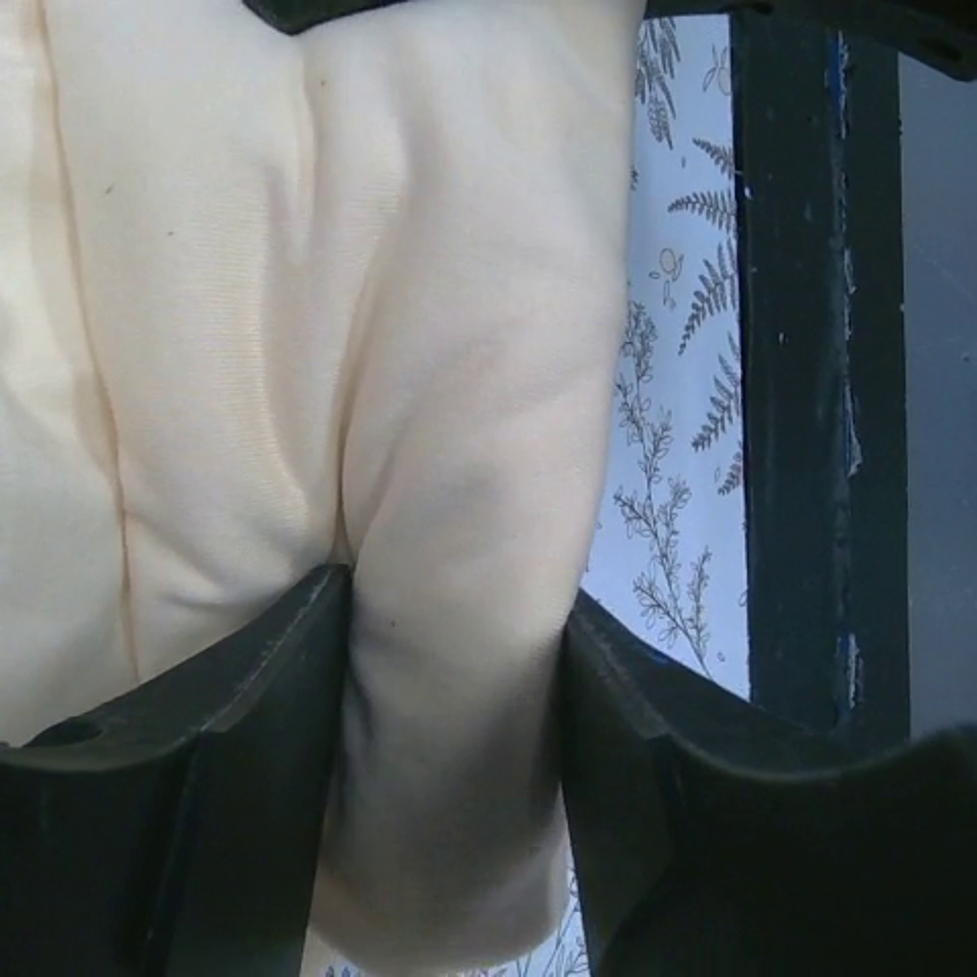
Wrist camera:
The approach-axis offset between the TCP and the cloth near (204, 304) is 20 millimetres.
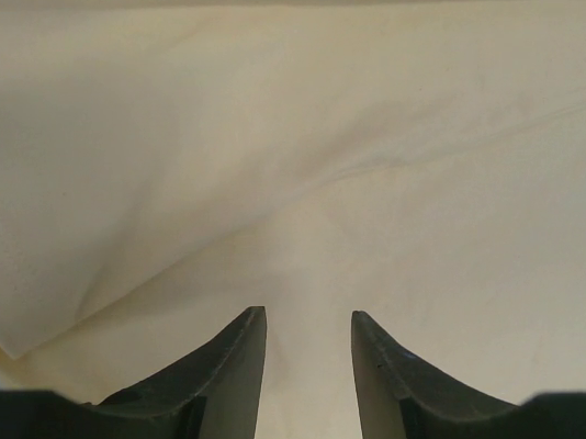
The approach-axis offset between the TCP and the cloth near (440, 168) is 87 millimetres.
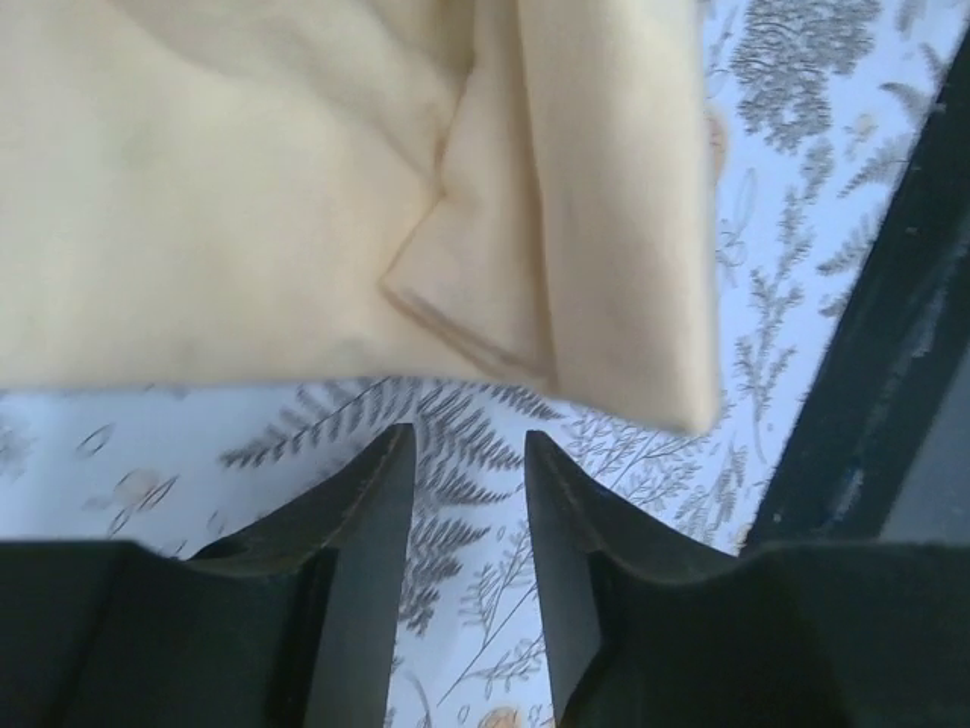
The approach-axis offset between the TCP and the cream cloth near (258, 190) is 34 millimetres.
